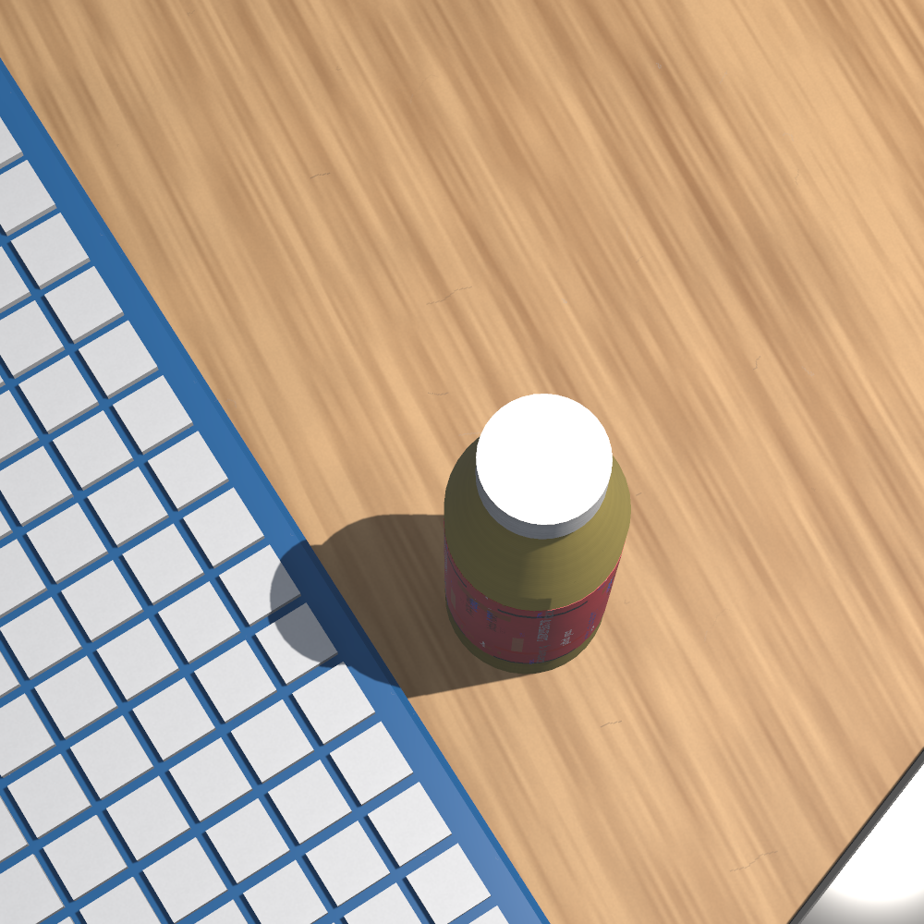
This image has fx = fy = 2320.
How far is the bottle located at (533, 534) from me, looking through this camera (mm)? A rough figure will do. 515 millimeters
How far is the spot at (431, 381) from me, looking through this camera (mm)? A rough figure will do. 659 millimeters
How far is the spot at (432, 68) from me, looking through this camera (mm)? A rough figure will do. 685 millimeters
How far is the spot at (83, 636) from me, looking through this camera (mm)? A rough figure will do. 624 millimeters
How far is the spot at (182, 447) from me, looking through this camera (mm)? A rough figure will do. 635 millimeters
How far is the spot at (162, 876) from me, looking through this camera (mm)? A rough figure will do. 604 millimeters
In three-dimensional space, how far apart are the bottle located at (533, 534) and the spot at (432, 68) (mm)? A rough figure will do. 217 millimeters
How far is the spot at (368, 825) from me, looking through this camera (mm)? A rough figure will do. 610 millimeters
